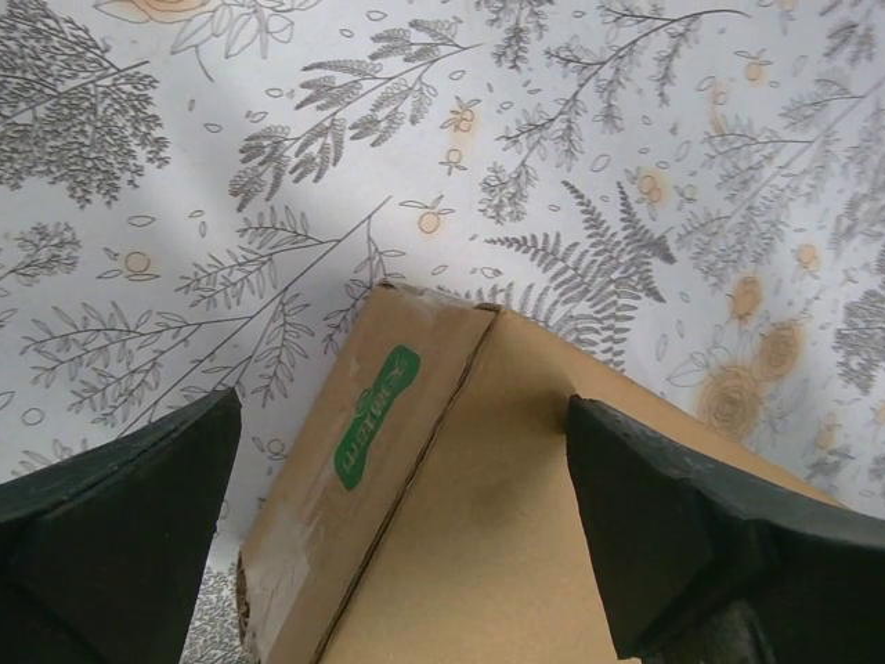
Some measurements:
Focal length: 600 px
Is the straight-line separation between the green label and the gripper's fingertips at most 10 mm? Write 1 for yes and 0 for no.
0
Which direction on screen, down or up, brings the green label to the box @ [415, 554]?
Down
